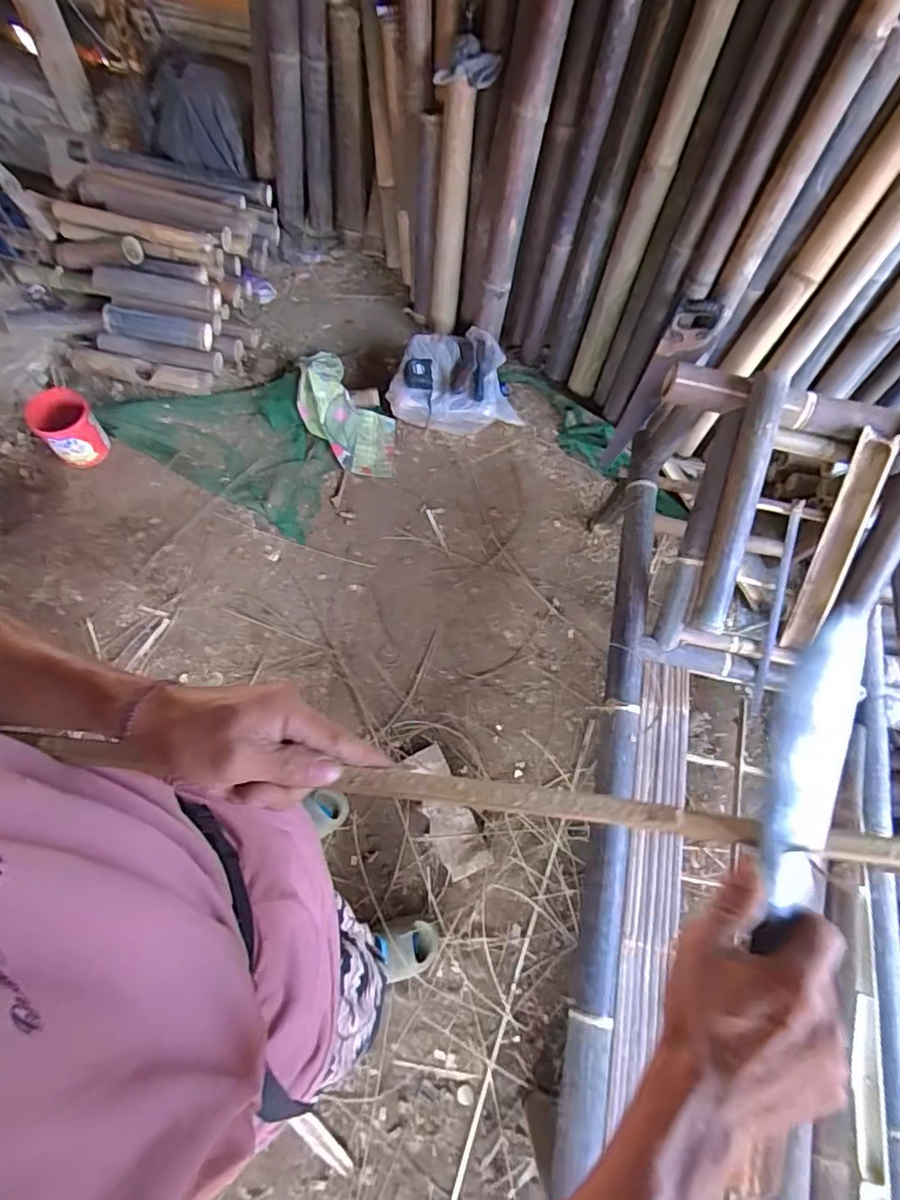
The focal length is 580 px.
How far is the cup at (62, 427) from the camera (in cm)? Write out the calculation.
Edge pixels: (36, 394), (104, 461)
Real size ≈ 24.8 cm
Size in pixels = sqrt((104 - 36)^2 + (461 - 394)^2) = 95 px
Depth = focal length * real size / size in pixels = 580 * 24.8 / 95 = 151.4 cm
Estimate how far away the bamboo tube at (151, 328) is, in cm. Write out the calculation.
Edge pixels: (102, 317), (214, 338)
Real size ≈ 31.6 cm
Size in pixels = sqrt((214 - 102)^2 + (338 - 317)^2) = 114 px
Depth = focal length * real size / size in pixels = 580 * 31.6 / 114 = 160.8 cm
